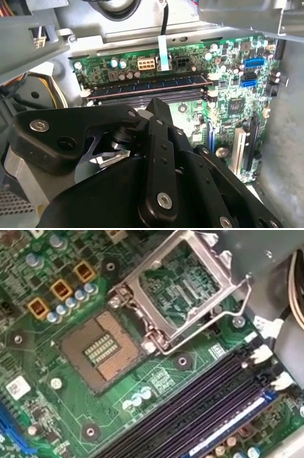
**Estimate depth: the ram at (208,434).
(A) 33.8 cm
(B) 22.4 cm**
(B)

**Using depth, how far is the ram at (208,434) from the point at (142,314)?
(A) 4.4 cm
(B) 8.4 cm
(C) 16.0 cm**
(B)

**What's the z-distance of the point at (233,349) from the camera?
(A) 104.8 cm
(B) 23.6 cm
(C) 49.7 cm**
(B)

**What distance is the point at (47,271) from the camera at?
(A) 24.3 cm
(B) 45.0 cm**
(A)

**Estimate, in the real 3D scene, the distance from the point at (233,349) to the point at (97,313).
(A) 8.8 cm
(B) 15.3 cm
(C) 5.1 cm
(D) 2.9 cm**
(A)

